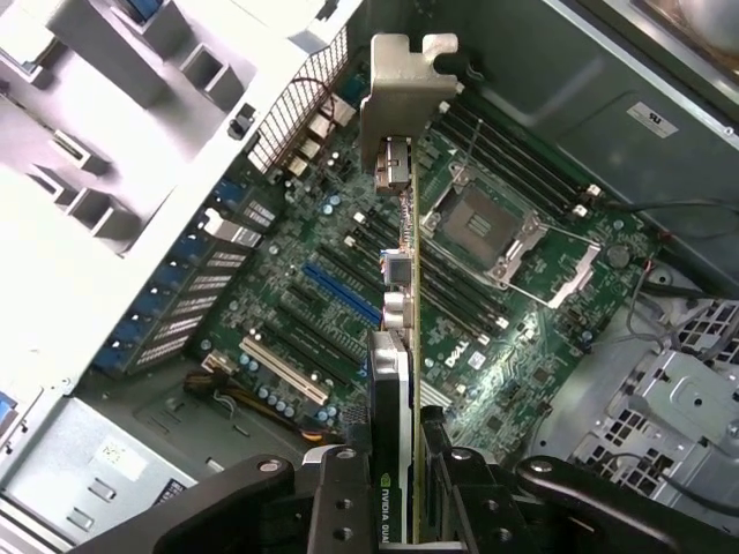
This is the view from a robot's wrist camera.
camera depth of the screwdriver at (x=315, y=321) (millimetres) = No screwdriver visible.
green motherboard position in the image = (x=495, y=311)
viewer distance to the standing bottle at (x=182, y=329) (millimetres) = No standing bottle in view.
